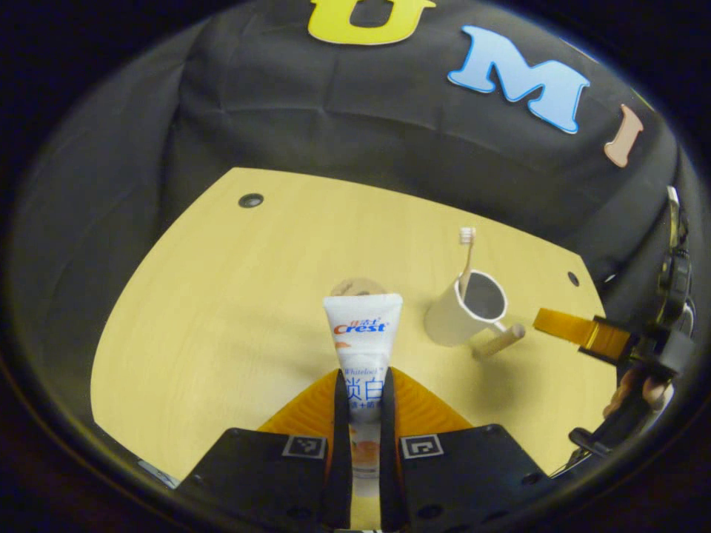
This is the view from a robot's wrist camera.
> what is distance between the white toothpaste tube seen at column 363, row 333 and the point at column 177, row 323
11.7 in
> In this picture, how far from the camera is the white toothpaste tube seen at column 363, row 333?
4.7 in
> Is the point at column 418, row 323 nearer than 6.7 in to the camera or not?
no
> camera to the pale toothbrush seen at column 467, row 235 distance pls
8.9 in
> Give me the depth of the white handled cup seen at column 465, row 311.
9.5 in
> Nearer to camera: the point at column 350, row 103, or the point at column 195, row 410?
the point at column 195, row 410
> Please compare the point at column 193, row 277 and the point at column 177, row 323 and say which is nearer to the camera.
the point at column 177, row 323
